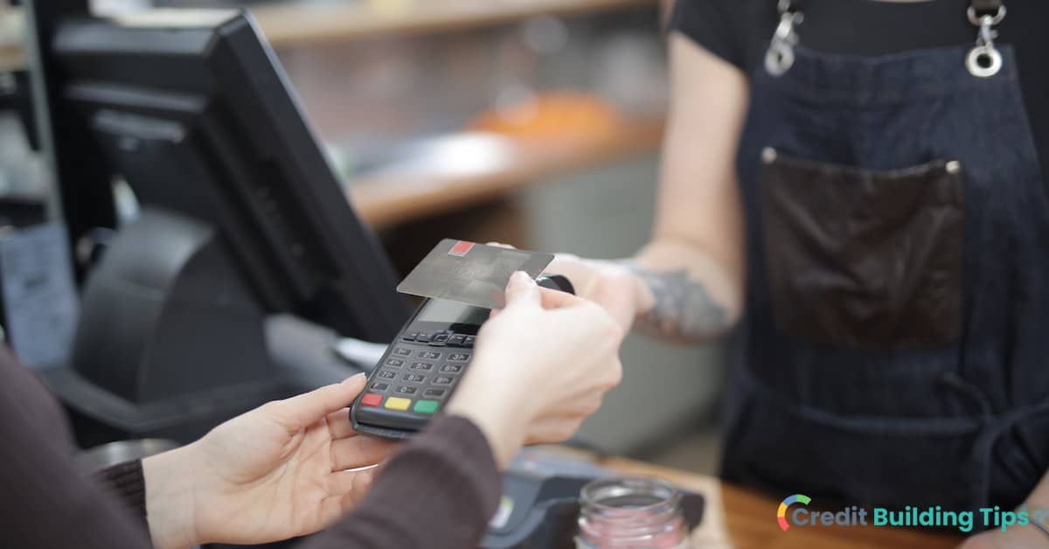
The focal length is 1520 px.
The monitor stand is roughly 23cm across.
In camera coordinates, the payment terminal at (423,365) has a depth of 90cm.
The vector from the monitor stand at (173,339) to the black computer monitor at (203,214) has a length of 10cm.
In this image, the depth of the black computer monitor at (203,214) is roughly 116cm.
